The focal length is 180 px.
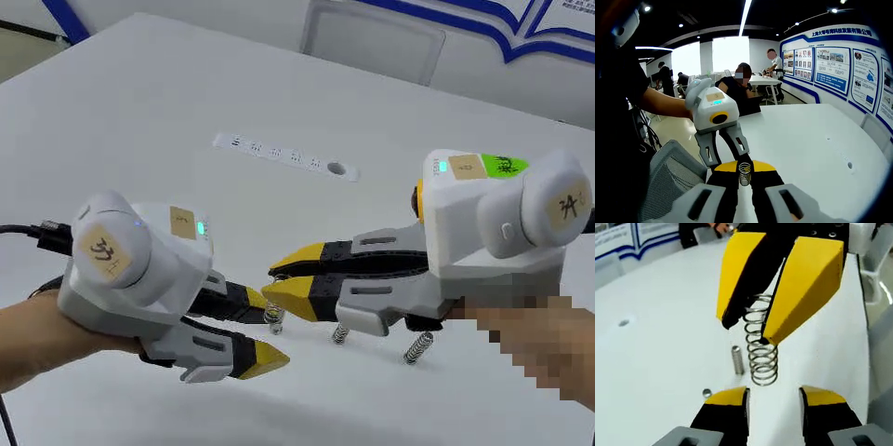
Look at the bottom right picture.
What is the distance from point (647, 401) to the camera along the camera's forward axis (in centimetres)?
25.1

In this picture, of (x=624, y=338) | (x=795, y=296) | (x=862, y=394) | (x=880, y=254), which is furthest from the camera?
(x=880, y=254)

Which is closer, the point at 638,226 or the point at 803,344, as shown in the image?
the point at 803,344

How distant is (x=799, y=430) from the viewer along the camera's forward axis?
204 millimetres

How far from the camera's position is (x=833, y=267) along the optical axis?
0.059 metres

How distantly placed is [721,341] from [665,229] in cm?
243.4

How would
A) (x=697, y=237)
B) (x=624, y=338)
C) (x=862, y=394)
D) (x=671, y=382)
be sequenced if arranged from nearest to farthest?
(x=862, y=394)
(x=671, y=382)
(x=624, y=338)
(x=697, y=237)

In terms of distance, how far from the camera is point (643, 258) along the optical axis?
191.2 centimetres

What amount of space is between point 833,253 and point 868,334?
14.63 inches

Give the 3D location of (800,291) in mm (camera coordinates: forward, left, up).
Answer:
(58, -20, 15)

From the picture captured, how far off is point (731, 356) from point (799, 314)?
27.1 cm

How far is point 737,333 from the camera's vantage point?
377 mm

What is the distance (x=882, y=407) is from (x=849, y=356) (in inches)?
4.81

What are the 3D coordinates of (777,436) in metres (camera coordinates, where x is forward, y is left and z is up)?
(0.203, -0.038, -0.138)

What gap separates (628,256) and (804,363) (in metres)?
2.338

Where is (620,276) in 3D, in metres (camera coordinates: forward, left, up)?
(0.830, 0.762, 0.303)

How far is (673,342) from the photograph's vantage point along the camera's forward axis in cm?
36.5

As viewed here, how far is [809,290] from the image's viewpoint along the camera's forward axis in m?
0.058

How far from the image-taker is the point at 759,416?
0.756 ft

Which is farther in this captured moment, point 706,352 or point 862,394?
point 706,352

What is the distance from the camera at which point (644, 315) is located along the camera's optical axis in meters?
0.458

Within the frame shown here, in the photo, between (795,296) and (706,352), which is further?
(706,352)

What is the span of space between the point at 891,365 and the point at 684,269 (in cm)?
85.1
